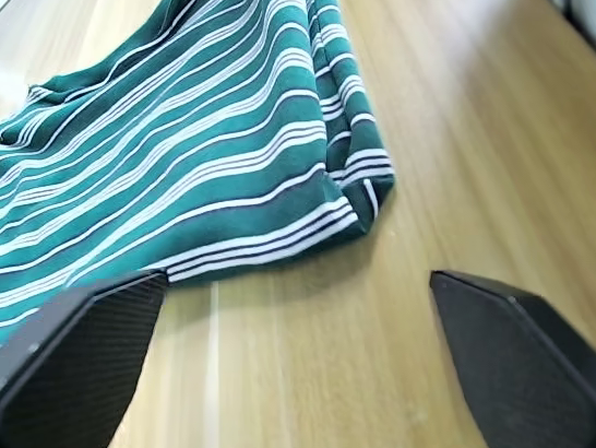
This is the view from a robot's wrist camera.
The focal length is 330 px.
Query: From where this photo was taken, how far away is the spot at (x=324, y=339)?
(a) 38.3 cm
(b) 10.8 cm
(c) 25.1 cm
(d) 16.5 cm
Result: b
Query: does the spot at (x=433, y=373) sit further than 7 cm away from the lens
(a) Yes
(b) No
Result: a
Query: Could you estimate how far the spot at (x=496, y=168) is from the camera?
(a) 5.9 cm
(b) 20.4 cm
(c) 3.2 cm
(d) 11.0 cm
Result: d
